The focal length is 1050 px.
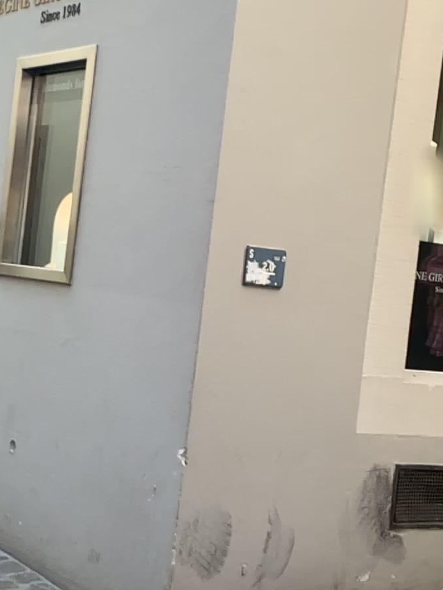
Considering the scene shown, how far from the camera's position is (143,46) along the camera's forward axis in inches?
134

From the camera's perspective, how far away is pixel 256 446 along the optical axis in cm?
323

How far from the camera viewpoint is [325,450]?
3.35 meters

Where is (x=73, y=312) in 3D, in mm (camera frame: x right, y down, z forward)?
(-507, 61, 3586)

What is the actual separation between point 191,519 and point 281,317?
67cm

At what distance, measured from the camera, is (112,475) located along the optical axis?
11.0 feet

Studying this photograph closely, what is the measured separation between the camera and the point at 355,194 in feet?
11.0

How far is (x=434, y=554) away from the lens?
3.64 meters

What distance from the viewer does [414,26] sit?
3427 millimetres

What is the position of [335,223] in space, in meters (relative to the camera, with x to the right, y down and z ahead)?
(0.36, -0.22, 3.31)

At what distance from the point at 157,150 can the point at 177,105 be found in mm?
158

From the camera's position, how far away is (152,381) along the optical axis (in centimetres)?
323

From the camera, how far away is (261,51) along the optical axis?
3.13m

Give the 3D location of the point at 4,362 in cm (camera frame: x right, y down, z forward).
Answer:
(-81, 25, 391)
